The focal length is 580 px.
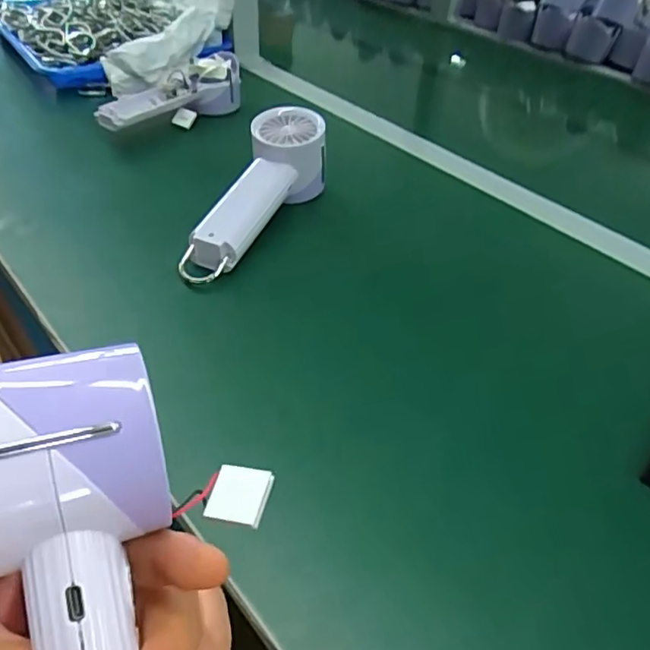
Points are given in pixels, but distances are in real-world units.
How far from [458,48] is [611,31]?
0.275 metres

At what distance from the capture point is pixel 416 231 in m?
0.556

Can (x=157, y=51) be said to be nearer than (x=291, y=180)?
No

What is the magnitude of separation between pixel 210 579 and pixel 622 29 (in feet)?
3.138

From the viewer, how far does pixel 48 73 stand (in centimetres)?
69.5

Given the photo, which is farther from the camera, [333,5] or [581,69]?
[333,5]

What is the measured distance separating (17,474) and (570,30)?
98.9cm

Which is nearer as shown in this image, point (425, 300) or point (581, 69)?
point (425, 300)

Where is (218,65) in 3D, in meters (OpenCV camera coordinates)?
(-0.120, -0.291, 0.646)

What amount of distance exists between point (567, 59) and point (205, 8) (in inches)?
21.49

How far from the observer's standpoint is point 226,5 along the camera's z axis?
0.728 m

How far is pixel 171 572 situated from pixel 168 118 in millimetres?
547

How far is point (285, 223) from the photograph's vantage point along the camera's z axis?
49.1 centimetres

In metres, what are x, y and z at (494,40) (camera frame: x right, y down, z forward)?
(0.288, -0.482, 0.976)

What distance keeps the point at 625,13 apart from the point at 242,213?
72.1 cm

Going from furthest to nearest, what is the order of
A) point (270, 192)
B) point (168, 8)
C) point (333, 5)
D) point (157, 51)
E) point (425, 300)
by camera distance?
1. point (333, 5)
2. point (168, 8)
3. point (157, 51)
4. point (425, 300)
5. point (270, 192)

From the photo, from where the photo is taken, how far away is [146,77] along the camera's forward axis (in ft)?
2.201

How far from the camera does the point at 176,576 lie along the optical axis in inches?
6.98

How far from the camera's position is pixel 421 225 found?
1.830ft

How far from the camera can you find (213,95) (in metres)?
0.639

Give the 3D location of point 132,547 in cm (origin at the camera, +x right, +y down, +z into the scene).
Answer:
(-6.3, 7.3, 18.8)

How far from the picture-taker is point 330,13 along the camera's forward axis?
1150mm

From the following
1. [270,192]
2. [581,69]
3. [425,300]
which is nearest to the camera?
[270,192]
